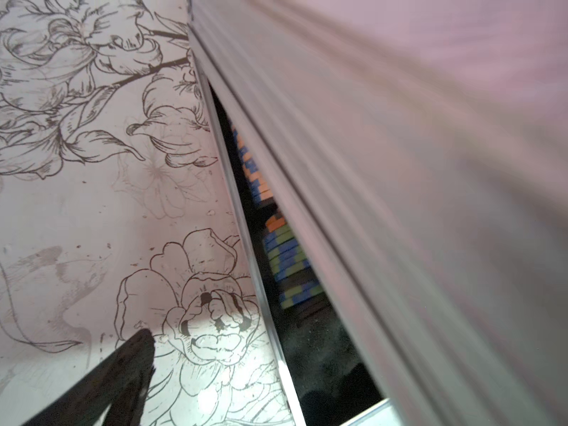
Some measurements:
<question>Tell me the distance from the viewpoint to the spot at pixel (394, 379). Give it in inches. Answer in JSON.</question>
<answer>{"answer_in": 3.4}</answer>
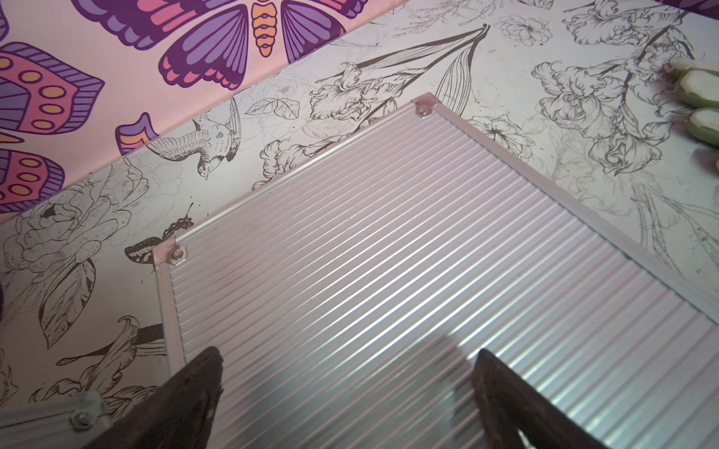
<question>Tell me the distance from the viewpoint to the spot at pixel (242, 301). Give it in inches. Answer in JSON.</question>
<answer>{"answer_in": 4.9}</answer>
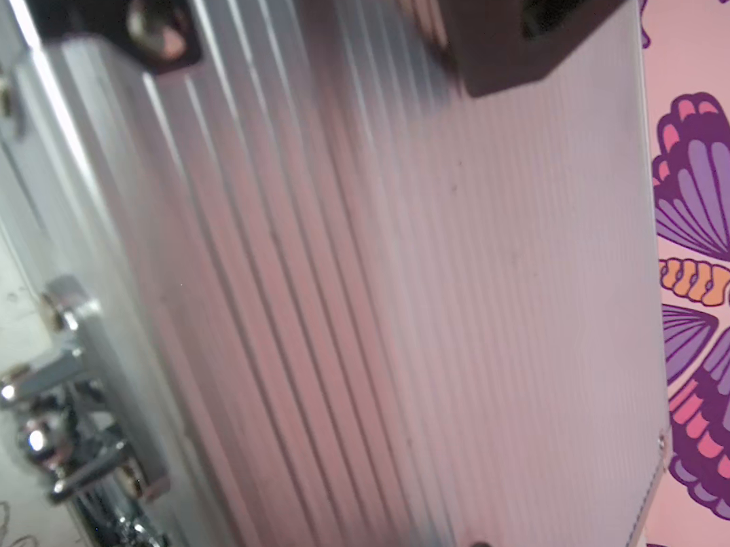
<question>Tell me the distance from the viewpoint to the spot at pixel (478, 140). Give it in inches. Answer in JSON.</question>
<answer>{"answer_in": 4.2}</answer>
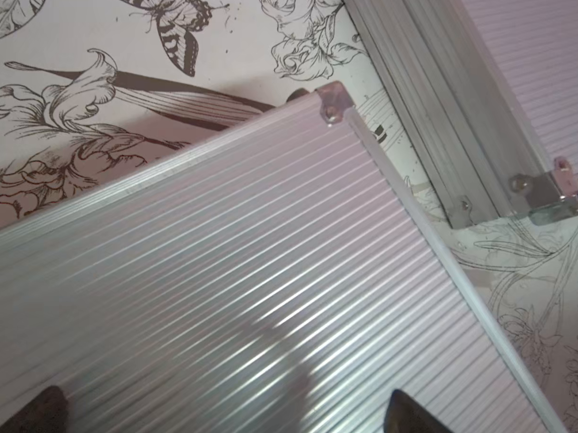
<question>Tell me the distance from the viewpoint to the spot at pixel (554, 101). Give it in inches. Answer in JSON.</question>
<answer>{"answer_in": 8.8}</answer>
